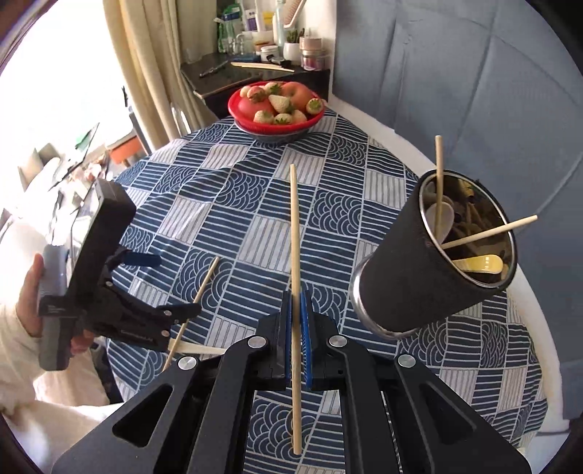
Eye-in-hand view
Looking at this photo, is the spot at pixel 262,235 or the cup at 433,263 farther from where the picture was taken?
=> The spot at pixel 262,235, I'd say.
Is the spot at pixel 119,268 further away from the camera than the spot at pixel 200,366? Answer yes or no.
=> Yes
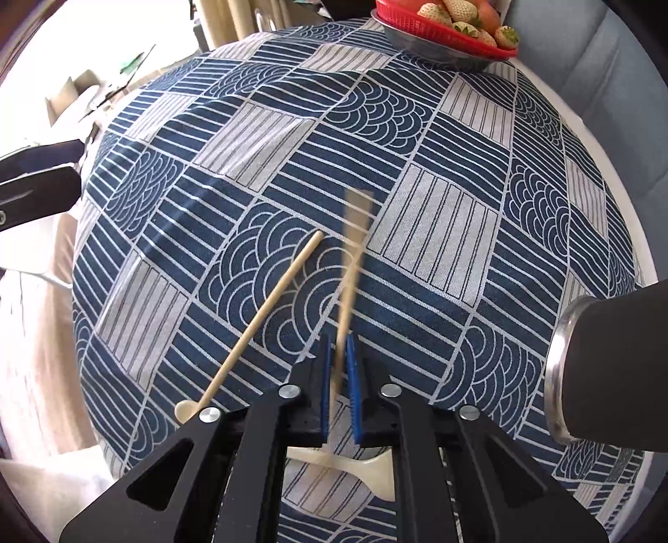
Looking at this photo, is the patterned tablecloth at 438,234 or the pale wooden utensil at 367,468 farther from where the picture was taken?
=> The patterned tablecloth, I'd say.
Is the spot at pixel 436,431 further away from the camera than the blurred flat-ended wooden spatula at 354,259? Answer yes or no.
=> No
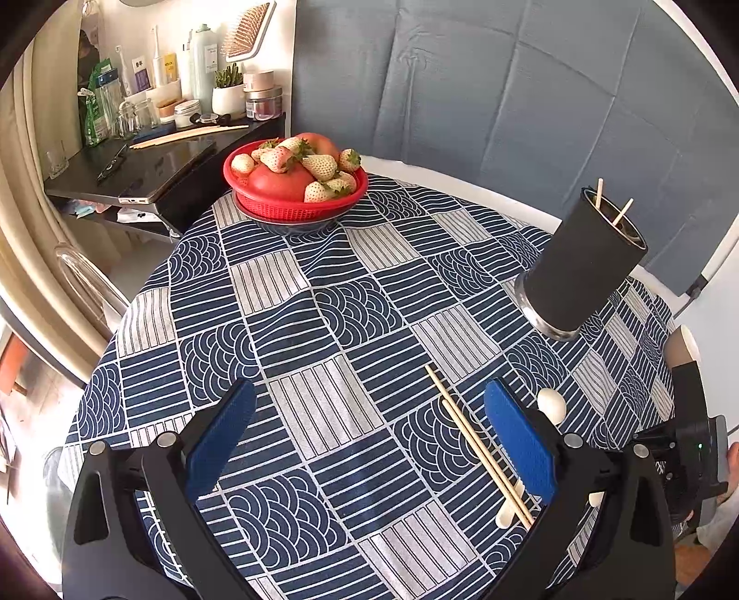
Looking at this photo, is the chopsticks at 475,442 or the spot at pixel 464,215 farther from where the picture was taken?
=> The spot at pixel 464,215, I'd say.
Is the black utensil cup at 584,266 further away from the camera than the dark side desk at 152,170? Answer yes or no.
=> No
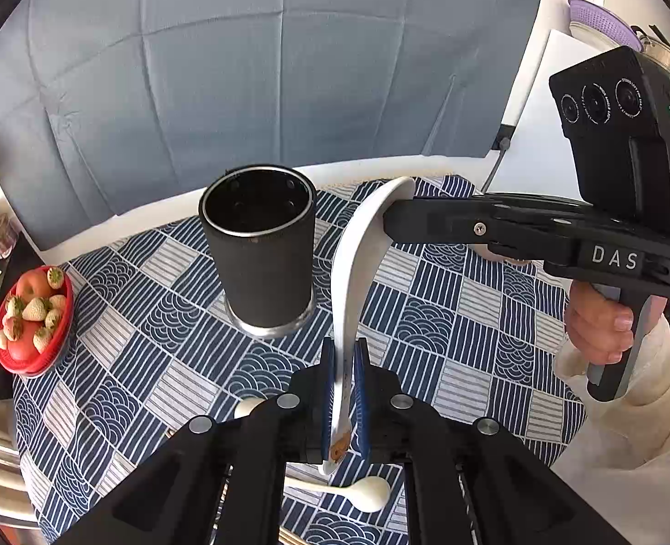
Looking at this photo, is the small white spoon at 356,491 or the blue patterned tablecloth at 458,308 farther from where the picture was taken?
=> The blue patterned tablecloth, I'd say.
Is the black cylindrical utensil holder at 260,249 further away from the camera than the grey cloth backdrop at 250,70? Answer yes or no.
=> No
